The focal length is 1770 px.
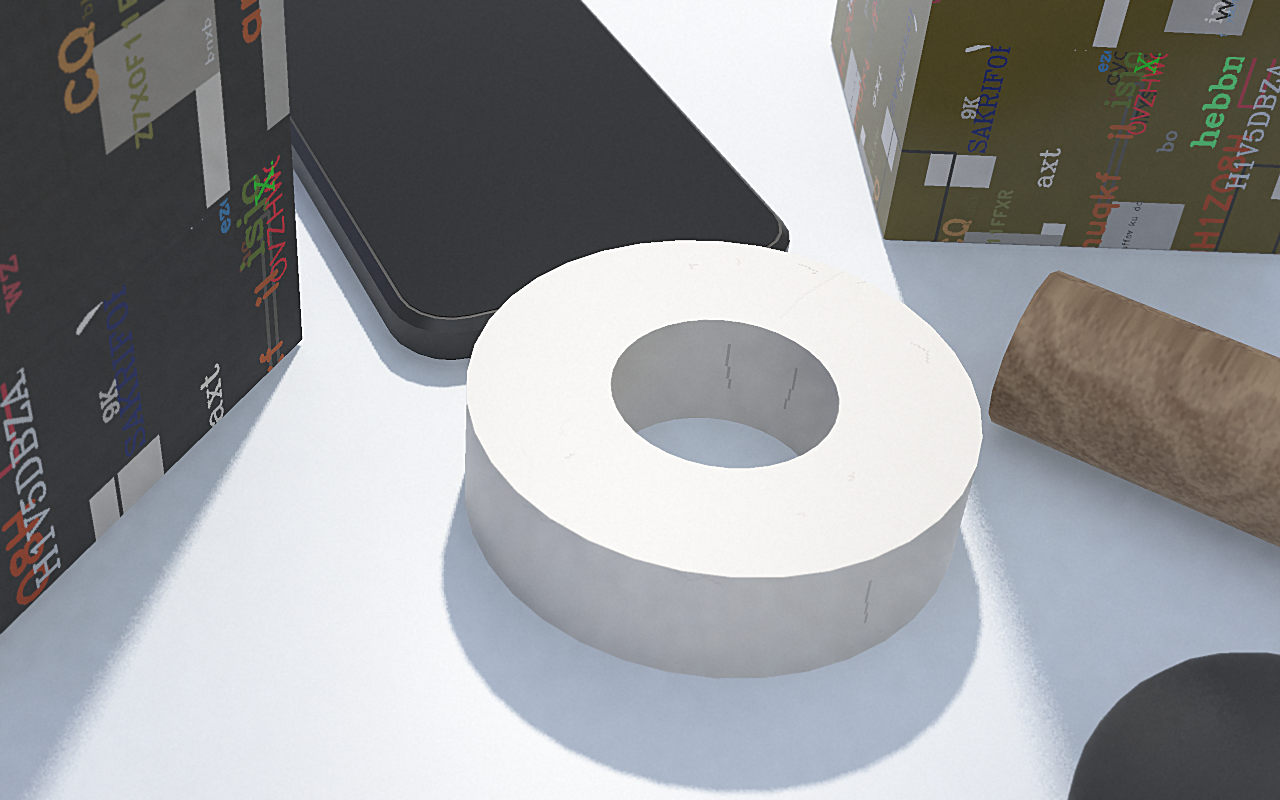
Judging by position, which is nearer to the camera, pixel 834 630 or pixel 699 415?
pixel 834 630

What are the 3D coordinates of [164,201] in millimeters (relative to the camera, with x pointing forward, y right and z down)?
(227, -61, -26)

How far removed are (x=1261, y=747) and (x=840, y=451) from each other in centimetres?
7.5

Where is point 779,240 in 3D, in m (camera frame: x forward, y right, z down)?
(0.294, 0.023, -0.027)

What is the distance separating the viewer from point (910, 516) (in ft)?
0.75

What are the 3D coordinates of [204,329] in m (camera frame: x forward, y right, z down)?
(0.247, -0.061, -0.010)

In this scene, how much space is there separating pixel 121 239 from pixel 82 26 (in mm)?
31

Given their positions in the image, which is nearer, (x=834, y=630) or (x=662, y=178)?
(x=834, y=630)

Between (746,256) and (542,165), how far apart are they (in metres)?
0.05

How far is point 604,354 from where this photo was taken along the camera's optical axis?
24.9cm

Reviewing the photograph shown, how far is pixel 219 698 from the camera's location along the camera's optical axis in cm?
22.2

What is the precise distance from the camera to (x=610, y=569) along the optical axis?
0.22 meters

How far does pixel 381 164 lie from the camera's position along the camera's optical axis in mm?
301

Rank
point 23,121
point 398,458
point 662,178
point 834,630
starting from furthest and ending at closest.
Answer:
point 662,178 → point 398,458 → point 834,630 → point 23,121

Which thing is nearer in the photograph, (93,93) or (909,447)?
(93,93)

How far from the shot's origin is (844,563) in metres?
0.22

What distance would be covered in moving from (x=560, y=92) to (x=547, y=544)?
12.3 cm

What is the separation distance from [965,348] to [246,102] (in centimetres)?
12.2

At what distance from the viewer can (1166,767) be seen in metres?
0.18

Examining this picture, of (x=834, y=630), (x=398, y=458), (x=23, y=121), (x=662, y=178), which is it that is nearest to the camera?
(x=23, y=121)

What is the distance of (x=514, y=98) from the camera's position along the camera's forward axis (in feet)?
1.05

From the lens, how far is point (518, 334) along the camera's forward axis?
9.90 inches

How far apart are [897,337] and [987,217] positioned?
59 millimetres
